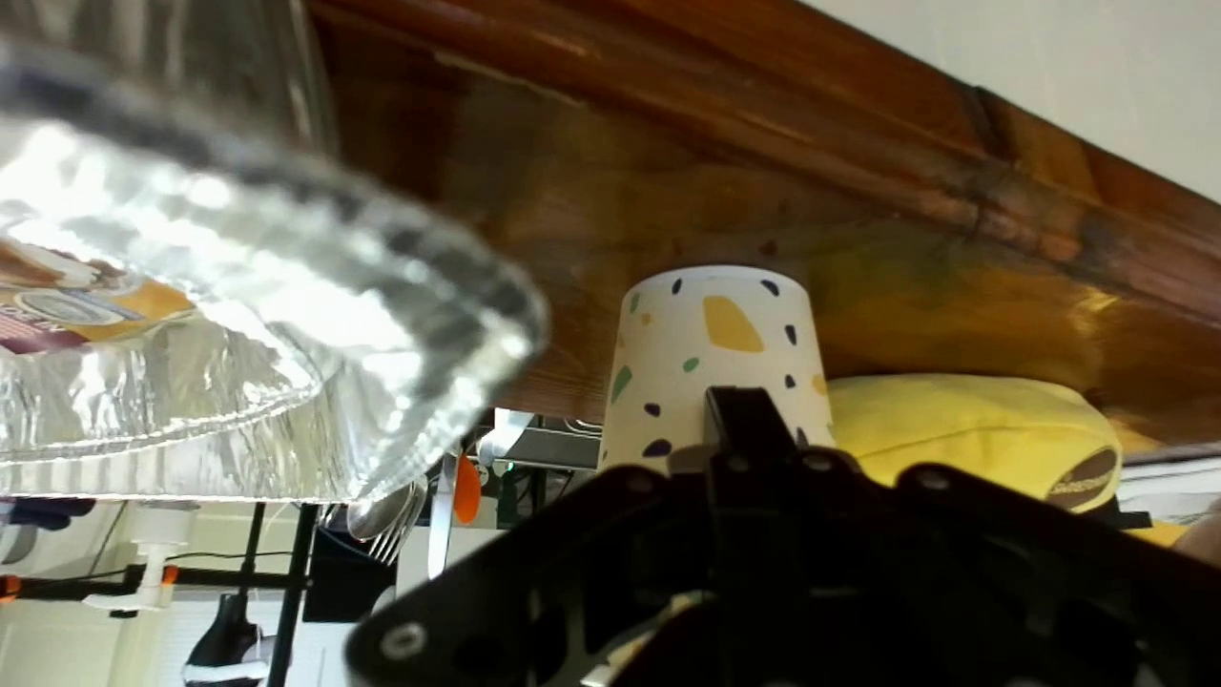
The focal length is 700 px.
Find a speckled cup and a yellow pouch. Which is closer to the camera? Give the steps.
Speckled cup: at (713, 321), depth ≈ 19.0 cm
Yellow pouch: at (1006, 427), depth ≈ 26.0 cm
Depths: 19.0 < 26.0
Closer: speckled cup
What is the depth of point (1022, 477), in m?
0.26
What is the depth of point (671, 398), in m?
0.18
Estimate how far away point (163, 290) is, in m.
0.20
